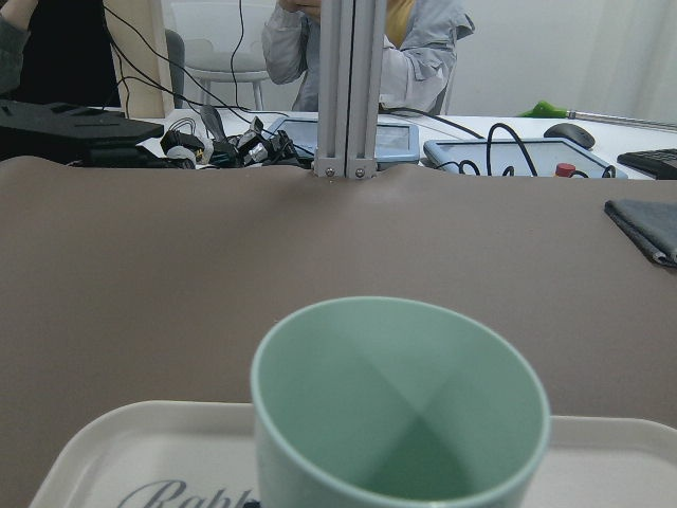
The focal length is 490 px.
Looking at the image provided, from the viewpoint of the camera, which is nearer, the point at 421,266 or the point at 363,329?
the point at 363,329

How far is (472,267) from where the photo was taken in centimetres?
40.0

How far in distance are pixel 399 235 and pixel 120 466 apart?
28.9cm

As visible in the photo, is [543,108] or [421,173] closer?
[421,173]

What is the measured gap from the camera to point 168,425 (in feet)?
0.80

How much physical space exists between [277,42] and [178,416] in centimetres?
130.4

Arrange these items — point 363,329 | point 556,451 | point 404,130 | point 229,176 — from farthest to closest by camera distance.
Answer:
point 404,130, point 229,176, point 556,451, point 363,329

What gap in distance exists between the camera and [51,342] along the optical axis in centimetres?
30.0

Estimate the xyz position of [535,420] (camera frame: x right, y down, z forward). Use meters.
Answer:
(0.048, 0.040, 0.120)

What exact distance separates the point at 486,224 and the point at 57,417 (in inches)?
14.78

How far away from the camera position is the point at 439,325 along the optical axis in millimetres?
154

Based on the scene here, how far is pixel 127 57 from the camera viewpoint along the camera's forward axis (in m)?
1.05

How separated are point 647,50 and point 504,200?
88.50 inches

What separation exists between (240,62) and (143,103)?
1037mm

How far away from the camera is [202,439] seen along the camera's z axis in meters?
0.24

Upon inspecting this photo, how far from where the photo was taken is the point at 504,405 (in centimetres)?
13.6

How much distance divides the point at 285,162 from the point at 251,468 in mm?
605

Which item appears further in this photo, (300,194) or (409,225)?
(300,194)

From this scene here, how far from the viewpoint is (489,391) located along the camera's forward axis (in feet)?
0.47

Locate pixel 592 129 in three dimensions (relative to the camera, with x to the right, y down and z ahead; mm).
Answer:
(618, -310, 1197)

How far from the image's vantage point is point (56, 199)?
0.47m

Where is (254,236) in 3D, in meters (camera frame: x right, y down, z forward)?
(-0.074, -0.018, 0.427)

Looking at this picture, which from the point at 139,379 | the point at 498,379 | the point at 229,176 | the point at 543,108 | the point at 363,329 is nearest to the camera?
the point at 498,379
